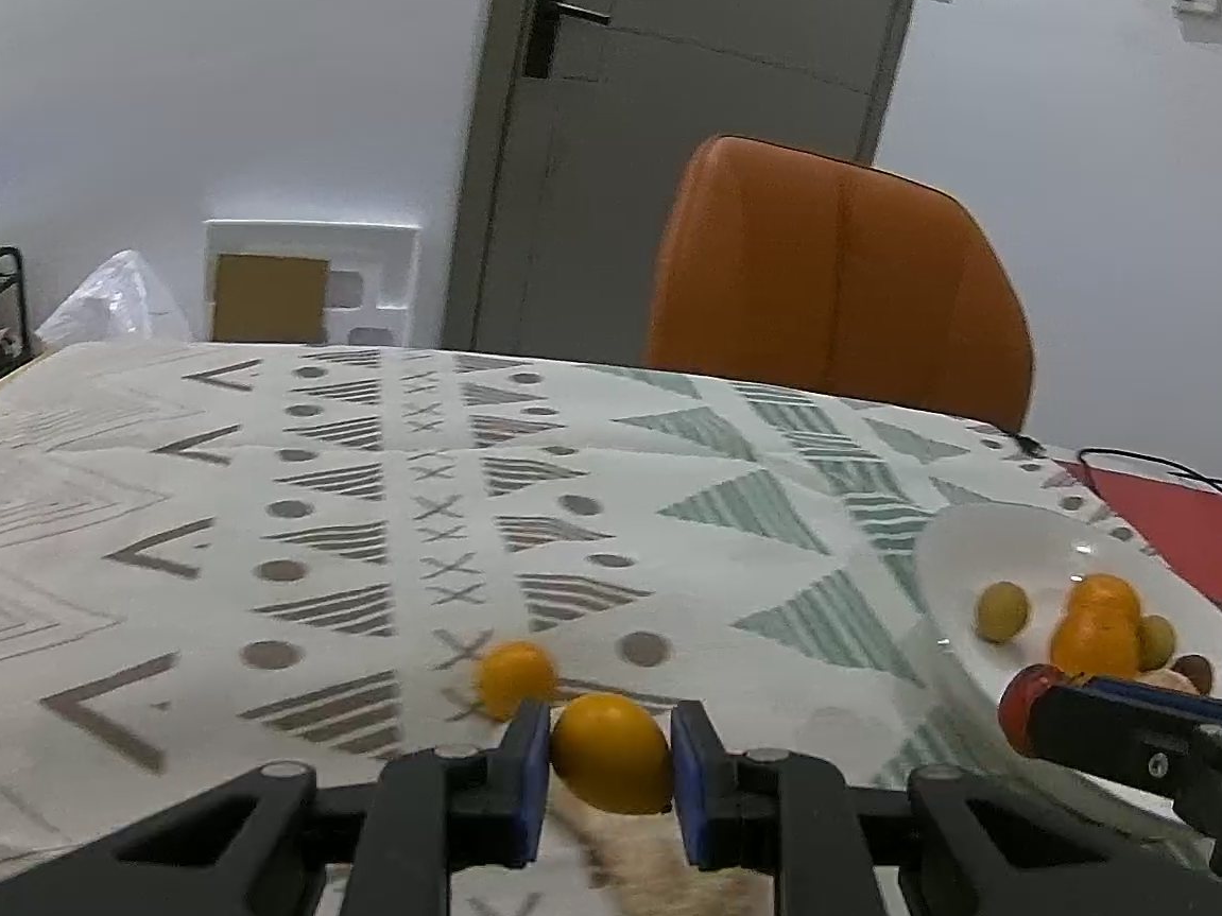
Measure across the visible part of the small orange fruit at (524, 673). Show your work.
True span: about 2.5 cm
Opposite edges: (477, 693), (554, 661)
Span in pixels = sqrt((554 - 477)^2 + (693 - 661)^2) = 83 px
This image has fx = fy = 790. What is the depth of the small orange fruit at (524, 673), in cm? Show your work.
Depth = focal length * true span / span in pixels = 790 * 2.5 / 83 = 23.8 cm
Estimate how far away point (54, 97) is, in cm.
115.0
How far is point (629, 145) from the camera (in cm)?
150.8
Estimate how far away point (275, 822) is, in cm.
7.9
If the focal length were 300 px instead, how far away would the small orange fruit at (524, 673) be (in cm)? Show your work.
Depth = focal length * true span / span in pixels = 300 * 2.5 / 83 = 9.0 cm
